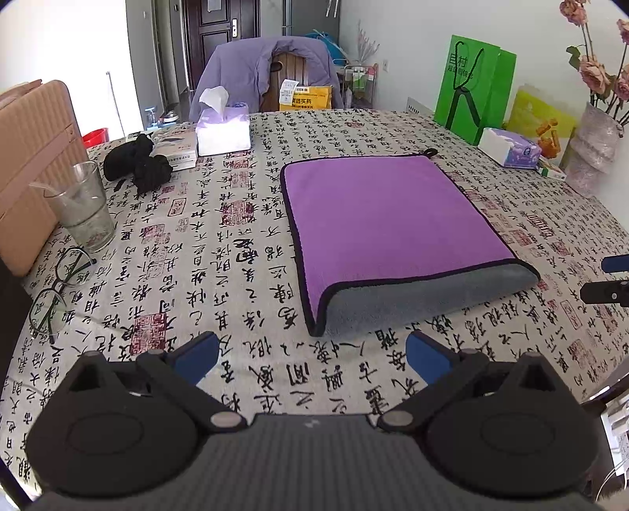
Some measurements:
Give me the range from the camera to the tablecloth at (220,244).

34.1 centimetres.

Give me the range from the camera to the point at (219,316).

27.2 centimetres.

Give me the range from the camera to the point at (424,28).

112.2 centimetres.

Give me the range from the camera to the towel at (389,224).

36.8 centimetres.

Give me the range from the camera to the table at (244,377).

23.0 centimetres.

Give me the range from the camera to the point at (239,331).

26.1 centimetres.

